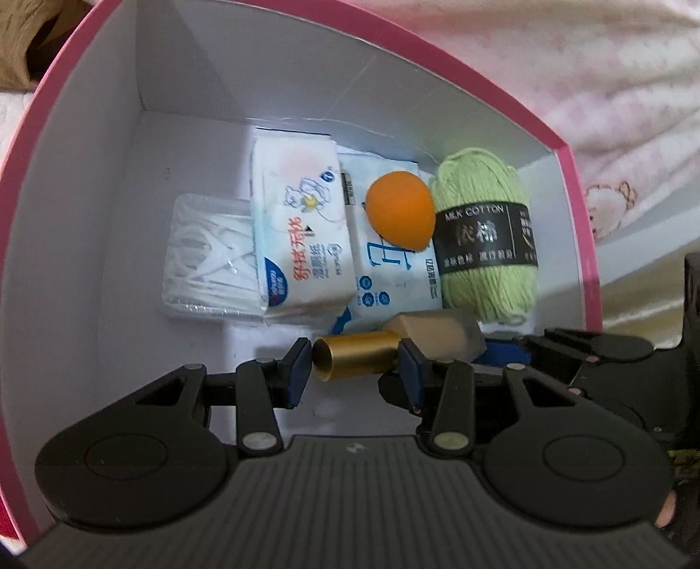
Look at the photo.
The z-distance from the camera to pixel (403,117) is 19 cm.
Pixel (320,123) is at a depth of 19 cm.
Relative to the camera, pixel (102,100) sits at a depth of 9 cm.
